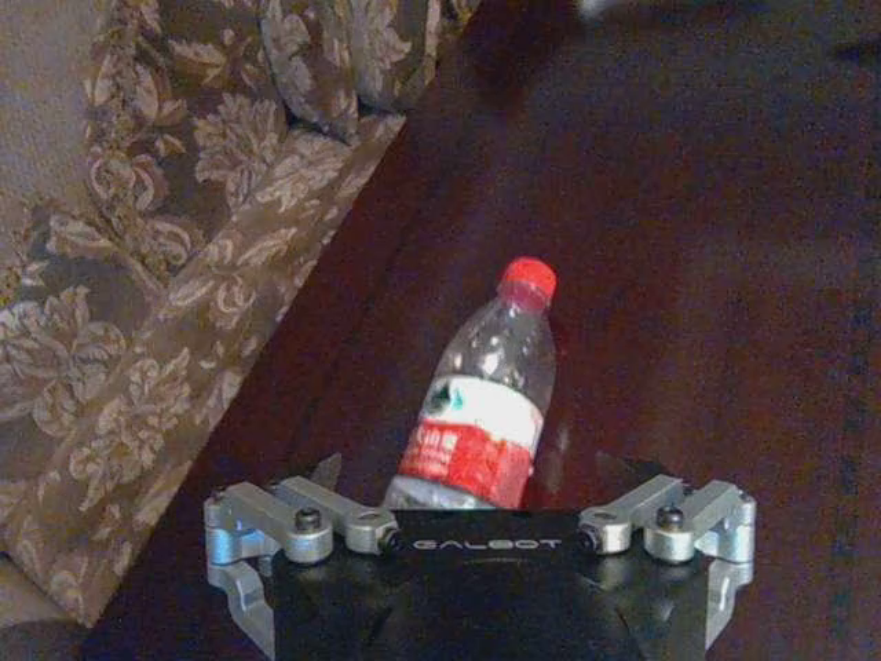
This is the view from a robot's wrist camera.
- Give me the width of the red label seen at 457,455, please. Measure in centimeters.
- About 3.0 centimeters
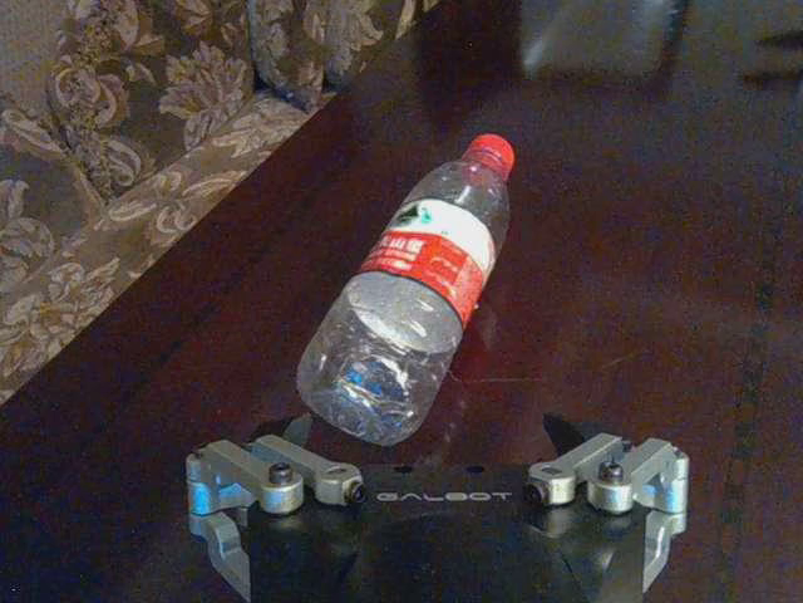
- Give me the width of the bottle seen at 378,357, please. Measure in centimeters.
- About 5.8 centimeters
